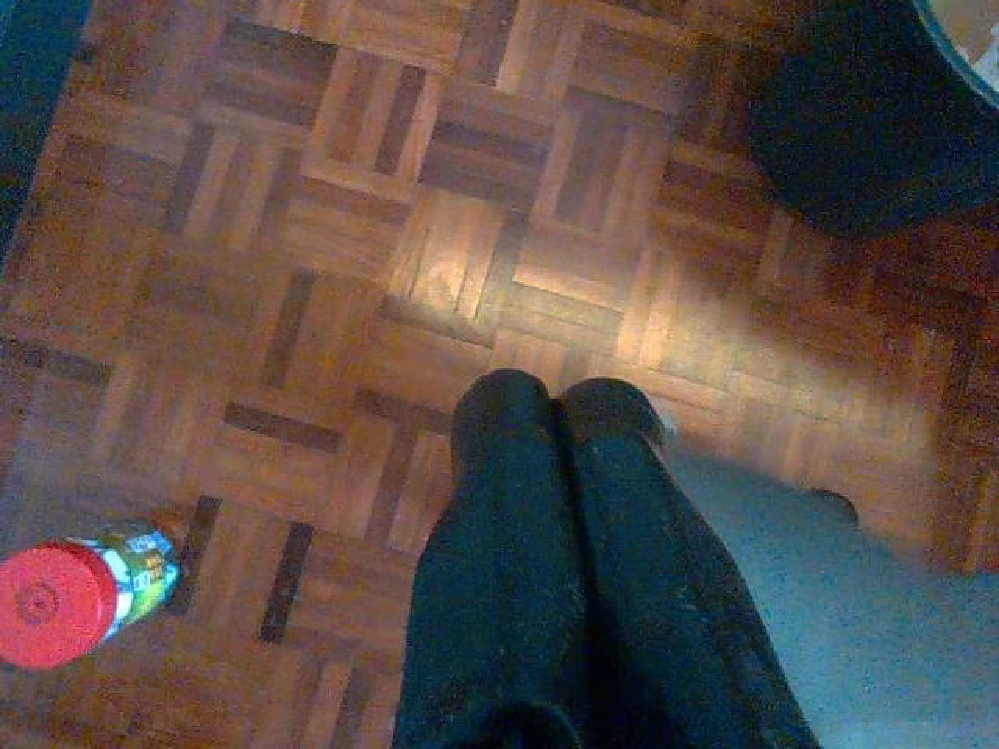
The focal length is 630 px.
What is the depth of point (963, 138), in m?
0.40
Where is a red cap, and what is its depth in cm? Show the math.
Position in the image: (71, 596)
Edges: (58, 542), (58, 663)
Apparent size = 663 − 542 = 121 px
Physical size ≈ 9.6 cm
Distance from the camera = focal length × physical size ÷ apparent size = 630 × 9.6 ÷ 121 = 50.0 cm
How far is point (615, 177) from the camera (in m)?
0.65
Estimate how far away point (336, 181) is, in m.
0.65
